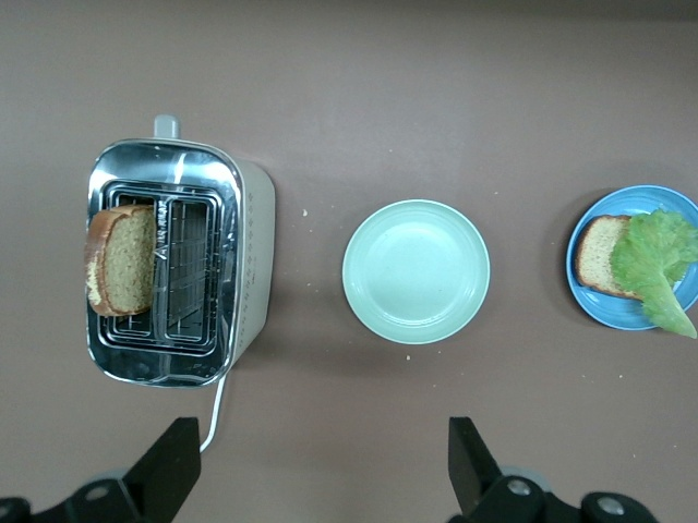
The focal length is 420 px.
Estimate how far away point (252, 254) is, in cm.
45.4
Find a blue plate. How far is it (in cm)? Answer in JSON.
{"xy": [618, 313], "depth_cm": 58.8}
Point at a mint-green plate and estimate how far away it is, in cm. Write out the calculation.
Position in the image: (416, 271)
Endpoints: (343, 271), (489, 271)
Size in the image = 489 - 343 = 146 px
Real size ≈ 19.8 cm
Depth = focal length * real size / size in the image = 420 * 19.8 / 146 = 57.0 cm
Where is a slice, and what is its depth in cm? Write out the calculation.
Position in the image: (120, 245)
Endpoints: (119, 206), (119, 315)
Size in the image = 315 - 206 = 109 px
Real size ≈ 10.3 cm
Depth = focal length * real size / size in the image = 420 * 10.3 / 109 = 39.7 cm
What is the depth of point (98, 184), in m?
0.401
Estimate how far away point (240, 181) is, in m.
0.405
